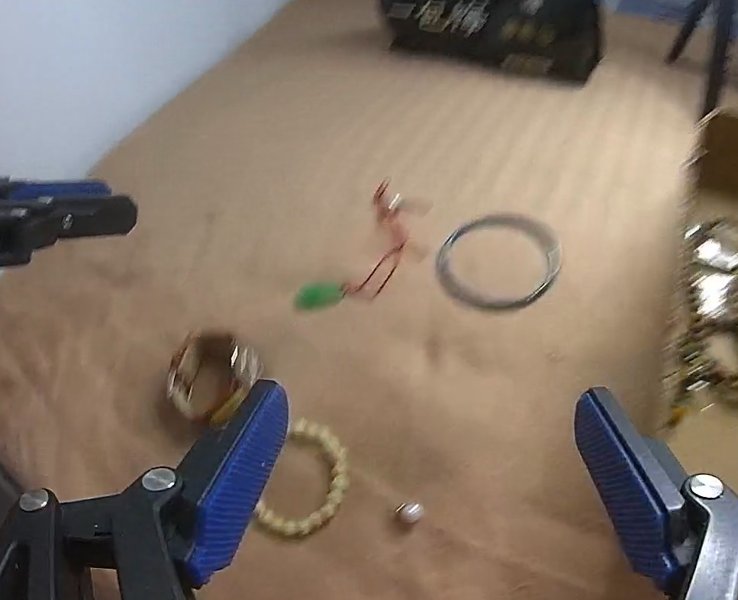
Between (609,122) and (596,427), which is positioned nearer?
(596,427)

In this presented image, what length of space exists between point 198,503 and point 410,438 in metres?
0.166

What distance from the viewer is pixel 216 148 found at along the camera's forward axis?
43.0 cm

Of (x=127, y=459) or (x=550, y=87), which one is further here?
(x=550, y=87)

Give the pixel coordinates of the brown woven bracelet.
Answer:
(208,380)

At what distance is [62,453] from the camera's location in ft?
0.885

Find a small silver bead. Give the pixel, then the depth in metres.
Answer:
[408,514], 0.202 metres

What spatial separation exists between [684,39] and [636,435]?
0.471 m

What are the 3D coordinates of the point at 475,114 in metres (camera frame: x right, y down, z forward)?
(0.089, -0.157, 0.369)

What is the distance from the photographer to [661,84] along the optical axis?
35.0 cm

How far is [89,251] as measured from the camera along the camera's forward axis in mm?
391

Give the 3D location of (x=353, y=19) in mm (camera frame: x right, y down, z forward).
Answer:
(-30, -380, 559)

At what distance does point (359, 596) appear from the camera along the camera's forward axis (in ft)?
0.616

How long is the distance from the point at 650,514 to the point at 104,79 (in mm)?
623

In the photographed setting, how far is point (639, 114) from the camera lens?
33.0 cm

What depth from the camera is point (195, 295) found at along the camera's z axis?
322 millimetres

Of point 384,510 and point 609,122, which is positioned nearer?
point 384,510

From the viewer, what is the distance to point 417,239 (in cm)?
30.1

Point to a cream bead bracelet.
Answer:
(338,475)

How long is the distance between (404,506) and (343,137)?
0.304m
